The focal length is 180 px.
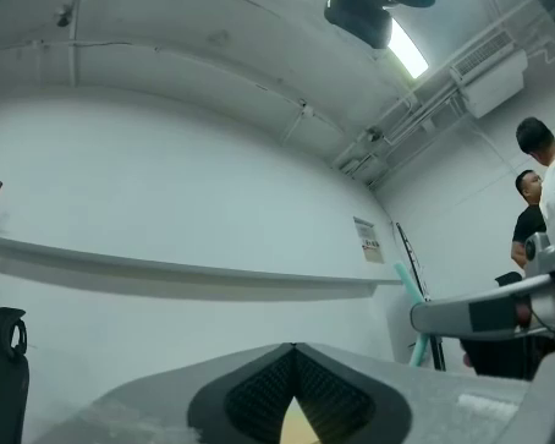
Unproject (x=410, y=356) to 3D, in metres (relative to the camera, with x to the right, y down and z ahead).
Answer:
(1.351, 1.328, 1.310)

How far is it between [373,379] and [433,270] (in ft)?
7.89

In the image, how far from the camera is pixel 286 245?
4.011 feet

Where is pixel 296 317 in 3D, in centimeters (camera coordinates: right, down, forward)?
(12.5, 63.6, 112.3)

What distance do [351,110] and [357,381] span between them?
2.43 meters

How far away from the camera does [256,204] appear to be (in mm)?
1287

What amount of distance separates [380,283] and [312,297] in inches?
34.15

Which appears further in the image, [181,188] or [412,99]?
[412,99]

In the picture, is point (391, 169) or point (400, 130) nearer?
point (400, 130)

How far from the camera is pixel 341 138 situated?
6.715 ft

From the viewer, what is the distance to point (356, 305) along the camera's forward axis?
1.46 metres

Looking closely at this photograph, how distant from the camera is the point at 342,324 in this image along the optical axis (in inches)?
50.10

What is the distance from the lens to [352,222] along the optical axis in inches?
72.81

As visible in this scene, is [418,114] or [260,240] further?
[418,114]

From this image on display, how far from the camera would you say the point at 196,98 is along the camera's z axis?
1572 millimetres

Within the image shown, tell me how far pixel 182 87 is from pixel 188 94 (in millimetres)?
91

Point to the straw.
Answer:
(412, 294)

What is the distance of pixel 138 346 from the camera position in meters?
0.64
